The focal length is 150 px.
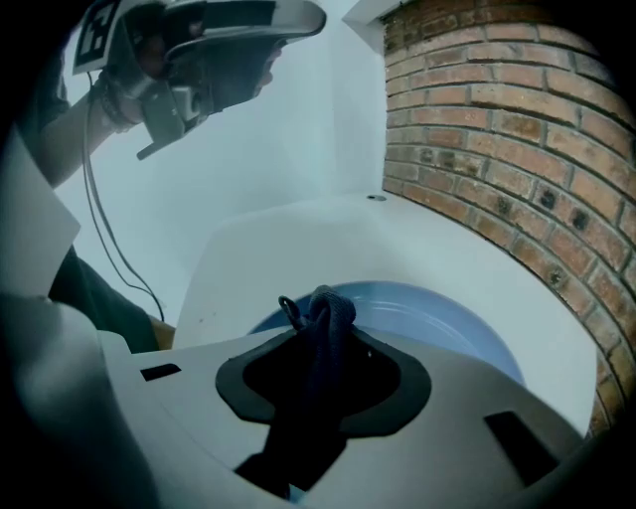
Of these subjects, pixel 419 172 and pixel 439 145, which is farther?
pixel 419 172

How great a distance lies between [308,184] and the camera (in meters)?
0.474

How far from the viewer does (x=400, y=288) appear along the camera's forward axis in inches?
5.57

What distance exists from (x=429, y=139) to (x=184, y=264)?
3.088 feet

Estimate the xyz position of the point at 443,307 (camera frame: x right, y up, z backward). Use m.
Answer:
(0.122, -0.056, -0.123)

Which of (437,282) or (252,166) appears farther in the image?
(252,166)

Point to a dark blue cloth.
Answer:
(329, 309)

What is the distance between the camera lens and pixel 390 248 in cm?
24.9

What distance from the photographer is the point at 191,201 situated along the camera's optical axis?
1.249 feet

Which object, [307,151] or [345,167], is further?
[345,167]

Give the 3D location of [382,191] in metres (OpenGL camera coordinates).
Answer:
(0.231, 0.237, -0.541)

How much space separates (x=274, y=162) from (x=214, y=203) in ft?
0.767

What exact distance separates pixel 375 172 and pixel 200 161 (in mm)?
596

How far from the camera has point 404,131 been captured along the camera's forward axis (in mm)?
371

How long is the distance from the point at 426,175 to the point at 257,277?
50.5 centimetres

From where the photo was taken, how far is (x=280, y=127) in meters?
0.363

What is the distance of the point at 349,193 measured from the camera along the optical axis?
20.85 inches

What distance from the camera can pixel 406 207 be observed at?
40.3 cm
